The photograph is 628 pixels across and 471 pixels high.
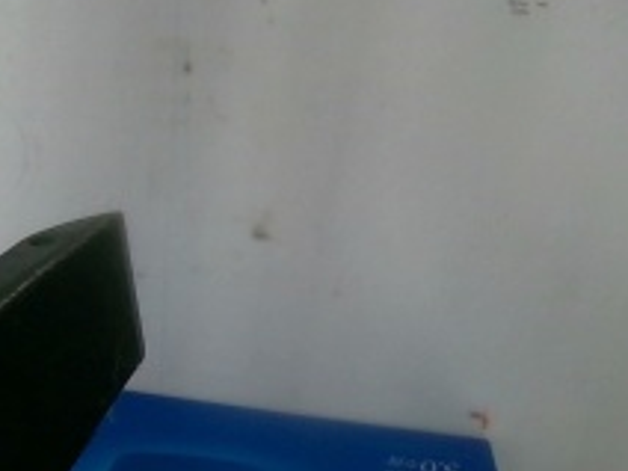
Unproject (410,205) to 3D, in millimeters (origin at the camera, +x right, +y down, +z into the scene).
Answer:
(42, -13, 278)

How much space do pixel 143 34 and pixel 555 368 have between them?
0.234 metres

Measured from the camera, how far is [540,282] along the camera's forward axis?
0.924 ft

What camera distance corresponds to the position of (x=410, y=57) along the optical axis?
26.1 centimetres

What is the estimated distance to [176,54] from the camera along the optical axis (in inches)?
10.65

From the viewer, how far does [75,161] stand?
28.7 cm

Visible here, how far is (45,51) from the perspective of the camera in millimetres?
276

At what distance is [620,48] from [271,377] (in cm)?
21.2

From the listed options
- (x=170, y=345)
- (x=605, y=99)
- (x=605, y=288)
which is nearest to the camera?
(x=605, y=99)

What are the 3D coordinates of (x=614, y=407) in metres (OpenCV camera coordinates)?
(0.144, 0.082, 0.295)

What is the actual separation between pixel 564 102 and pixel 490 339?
0.366ft

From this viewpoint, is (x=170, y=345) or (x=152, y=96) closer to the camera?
(x=152, y=96)

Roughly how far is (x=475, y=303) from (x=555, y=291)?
3.7cm

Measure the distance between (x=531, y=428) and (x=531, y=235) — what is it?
0.317 feet

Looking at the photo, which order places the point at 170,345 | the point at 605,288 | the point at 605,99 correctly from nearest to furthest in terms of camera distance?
the point at 605,99, the point at 605,288, the point at 170,345

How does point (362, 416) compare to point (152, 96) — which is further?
point (362, 416)

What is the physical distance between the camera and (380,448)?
0.946 feet

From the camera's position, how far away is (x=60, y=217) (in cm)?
29.5

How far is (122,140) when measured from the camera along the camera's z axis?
11.13 inches

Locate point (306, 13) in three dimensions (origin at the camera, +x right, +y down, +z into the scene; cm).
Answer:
(-0.3, -9.0, 26.0)

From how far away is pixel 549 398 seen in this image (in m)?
0.297

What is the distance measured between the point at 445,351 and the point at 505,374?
0.031 metres

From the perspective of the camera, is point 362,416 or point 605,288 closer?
point 605,288
